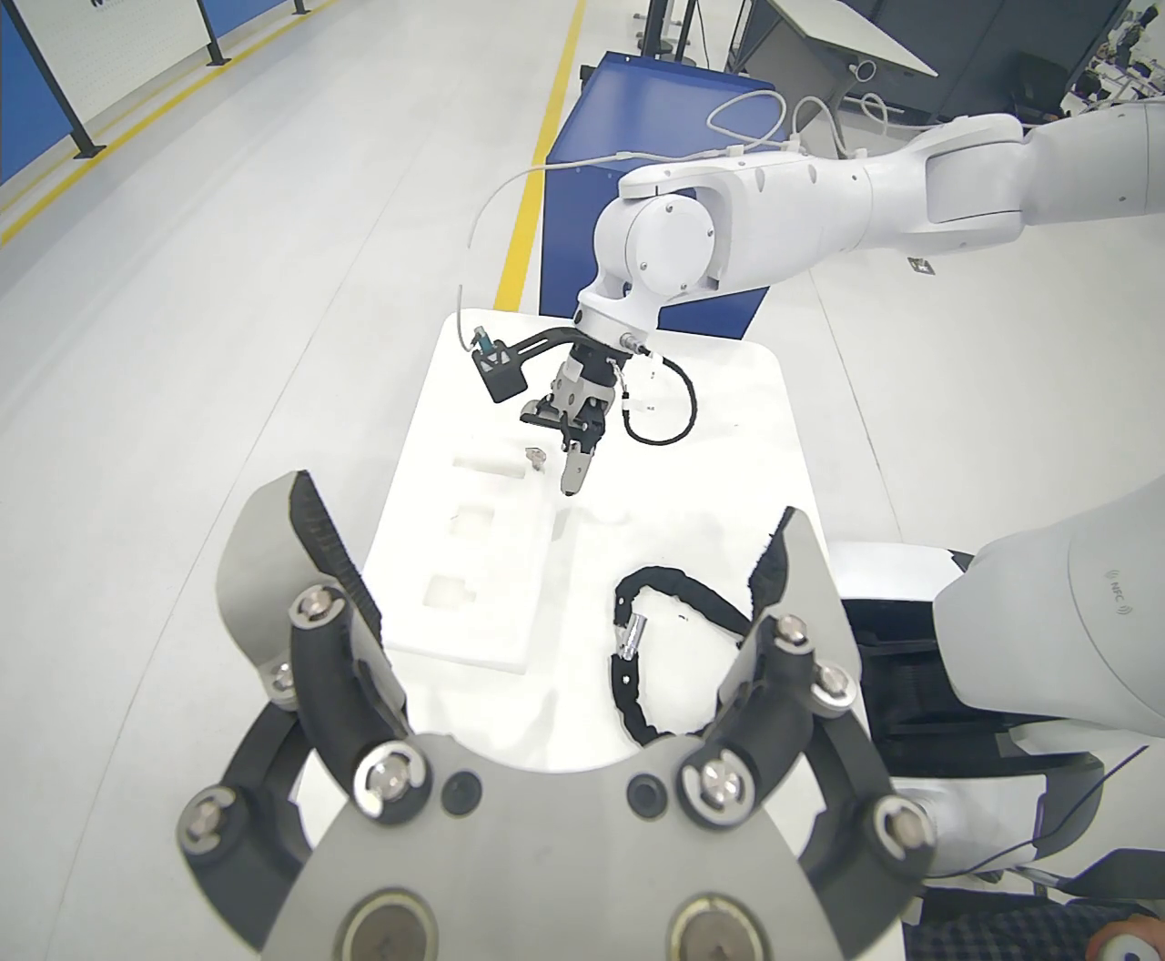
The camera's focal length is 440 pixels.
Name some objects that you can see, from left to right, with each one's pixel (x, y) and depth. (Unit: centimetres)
white foam tray: [454, 566], 50.2 cm
blue cabinet: [629, 103], 84.2 cm

